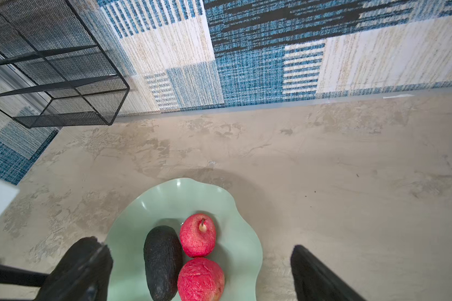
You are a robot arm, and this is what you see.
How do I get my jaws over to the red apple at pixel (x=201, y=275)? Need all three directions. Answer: right 0.1 inches, then down 5.4 inches, then forward 3.0 inches
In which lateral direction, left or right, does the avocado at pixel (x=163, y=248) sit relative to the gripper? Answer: left
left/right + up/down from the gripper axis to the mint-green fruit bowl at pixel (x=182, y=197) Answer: left 1.0 inches, then down 4.1 inches
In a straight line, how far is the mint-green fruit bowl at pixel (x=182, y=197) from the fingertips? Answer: about 8.0 inches
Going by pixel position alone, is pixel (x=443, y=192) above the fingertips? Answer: yes
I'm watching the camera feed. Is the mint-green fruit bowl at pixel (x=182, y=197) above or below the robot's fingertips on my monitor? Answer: above
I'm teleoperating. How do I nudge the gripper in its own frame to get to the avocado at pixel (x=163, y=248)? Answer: left 2.0 inches, then down 5.5 inches, then forward 4.5 inches
